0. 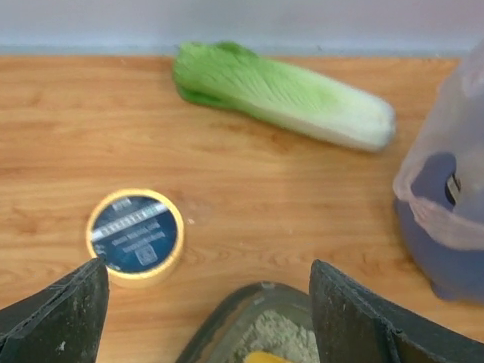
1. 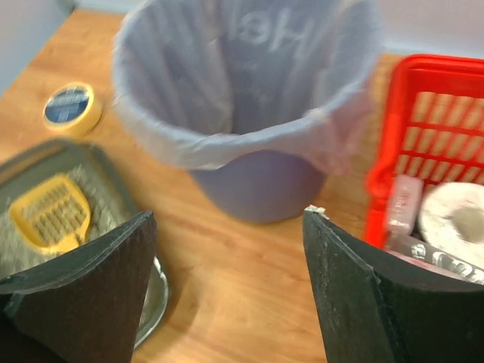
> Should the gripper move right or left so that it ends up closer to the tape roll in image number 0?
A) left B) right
A
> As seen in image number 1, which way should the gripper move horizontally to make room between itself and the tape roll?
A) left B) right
A
